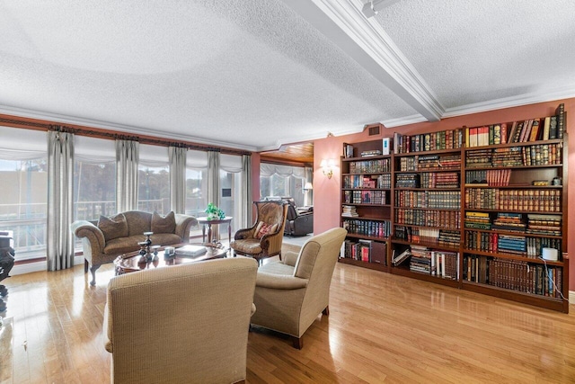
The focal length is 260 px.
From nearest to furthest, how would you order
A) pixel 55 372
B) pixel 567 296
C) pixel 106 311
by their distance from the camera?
1. pixel 106 311
2. pixel 55 372
3. pixel 567 296

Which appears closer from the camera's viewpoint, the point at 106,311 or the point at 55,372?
the point at 106,311

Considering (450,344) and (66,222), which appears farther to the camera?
(66,222)

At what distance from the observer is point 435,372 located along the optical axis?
1.90 meters

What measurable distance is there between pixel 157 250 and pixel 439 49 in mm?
3889

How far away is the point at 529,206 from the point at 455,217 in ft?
2.56

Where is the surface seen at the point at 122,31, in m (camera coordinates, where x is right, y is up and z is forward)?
(-1.27, 1.23, 1.99)

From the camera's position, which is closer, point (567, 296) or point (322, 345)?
point (322, 345)

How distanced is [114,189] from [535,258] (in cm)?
661

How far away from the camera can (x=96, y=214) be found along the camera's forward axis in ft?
16.0

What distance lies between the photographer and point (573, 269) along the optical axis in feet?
10.1

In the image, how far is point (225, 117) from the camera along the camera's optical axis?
432 centimetres

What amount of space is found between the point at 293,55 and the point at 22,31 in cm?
210

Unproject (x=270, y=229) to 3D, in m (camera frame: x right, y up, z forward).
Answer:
(-0.28, -0.64, 4.38)

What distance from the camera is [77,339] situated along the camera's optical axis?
2.30 meters

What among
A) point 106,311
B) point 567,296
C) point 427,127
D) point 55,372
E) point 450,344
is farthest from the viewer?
point 427,127

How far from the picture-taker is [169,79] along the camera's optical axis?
9.36 feet

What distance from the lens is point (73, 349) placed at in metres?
2.15

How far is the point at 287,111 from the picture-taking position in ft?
13.1

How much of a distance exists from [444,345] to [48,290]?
4601 mm

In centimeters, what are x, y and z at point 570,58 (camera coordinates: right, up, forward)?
(259, 122, 237)

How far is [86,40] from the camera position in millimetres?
2105

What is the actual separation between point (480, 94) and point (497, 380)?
3.10 m
